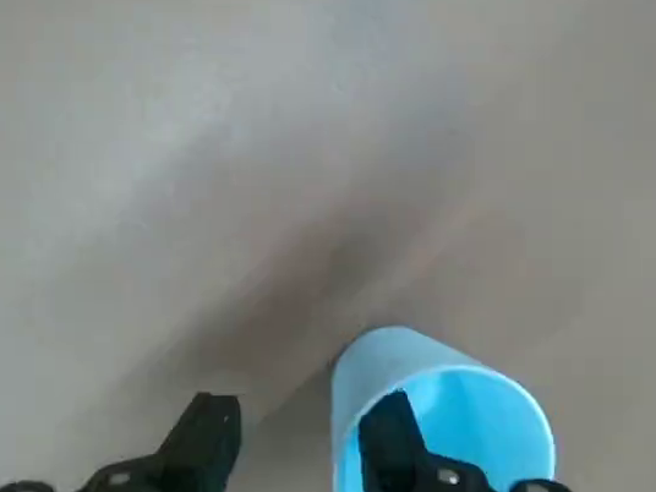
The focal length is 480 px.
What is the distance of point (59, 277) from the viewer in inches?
7.98

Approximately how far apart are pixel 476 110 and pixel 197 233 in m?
0.14

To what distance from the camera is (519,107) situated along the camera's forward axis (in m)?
0.23

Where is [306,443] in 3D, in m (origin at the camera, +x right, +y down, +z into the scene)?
(-0.011, 0.099, 0.232)

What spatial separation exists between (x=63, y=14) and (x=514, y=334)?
0.818 ft

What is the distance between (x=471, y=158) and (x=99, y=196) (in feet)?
0.55

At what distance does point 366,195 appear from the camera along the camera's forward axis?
0.22 meters

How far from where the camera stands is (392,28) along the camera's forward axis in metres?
0.21

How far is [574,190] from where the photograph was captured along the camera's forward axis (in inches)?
9.31

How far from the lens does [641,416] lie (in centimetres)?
26.3

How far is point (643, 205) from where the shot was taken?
0.24 m

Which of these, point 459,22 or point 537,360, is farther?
point 537,360

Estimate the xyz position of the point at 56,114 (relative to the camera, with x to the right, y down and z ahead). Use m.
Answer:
(-0.110, -0.053, 0.194)

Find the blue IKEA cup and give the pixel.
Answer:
[476, 406]

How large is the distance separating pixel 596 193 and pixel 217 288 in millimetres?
194

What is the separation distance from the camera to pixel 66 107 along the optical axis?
195mm

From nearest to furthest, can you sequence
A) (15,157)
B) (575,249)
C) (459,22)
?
(15,157), (459,22), (575,249)

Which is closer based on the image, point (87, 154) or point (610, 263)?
point (87, 154)
